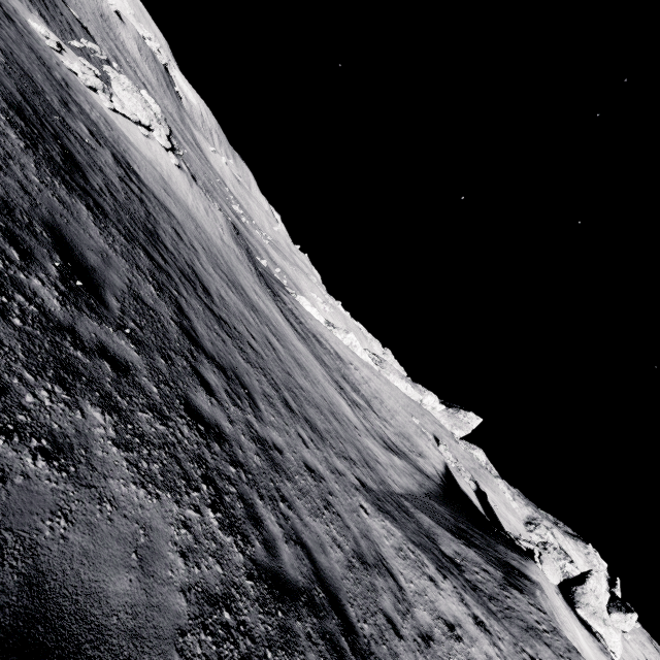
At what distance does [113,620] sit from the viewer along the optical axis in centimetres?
195

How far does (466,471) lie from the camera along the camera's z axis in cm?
3588

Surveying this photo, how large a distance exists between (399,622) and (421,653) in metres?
0.74

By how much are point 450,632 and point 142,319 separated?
10.4 meters

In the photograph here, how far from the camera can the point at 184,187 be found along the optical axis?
1695 centimetres

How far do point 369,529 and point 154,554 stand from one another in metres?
7.80

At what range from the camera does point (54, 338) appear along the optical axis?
292cm

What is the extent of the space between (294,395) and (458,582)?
8304 mm

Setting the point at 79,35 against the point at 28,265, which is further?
the point at 79,35

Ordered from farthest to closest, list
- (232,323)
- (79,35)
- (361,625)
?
(79,35), (232,323), (361,625)

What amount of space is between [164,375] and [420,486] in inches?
734

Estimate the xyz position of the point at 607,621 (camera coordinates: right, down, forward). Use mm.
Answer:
(17528, 18374, 20812)

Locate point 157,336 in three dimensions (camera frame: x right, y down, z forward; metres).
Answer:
(-2.55, 0.10, 4.88)

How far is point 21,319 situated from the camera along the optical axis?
8.89ft

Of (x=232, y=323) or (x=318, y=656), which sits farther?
(x=232, y=323)

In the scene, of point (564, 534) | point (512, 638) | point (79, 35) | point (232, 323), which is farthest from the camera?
point (79, 35)

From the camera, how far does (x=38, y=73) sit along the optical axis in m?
8.83

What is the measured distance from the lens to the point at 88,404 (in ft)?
9.21

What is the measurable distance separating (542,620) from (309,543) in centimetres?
1434

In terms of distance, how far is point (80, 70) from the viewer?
14.2 meters

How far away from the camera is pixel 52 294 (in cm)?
326

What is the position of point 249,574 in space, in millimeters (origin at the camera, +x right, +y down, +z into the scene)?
(-834, 2524, 3400)

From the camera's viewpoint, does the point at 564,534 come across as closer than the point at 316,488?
No
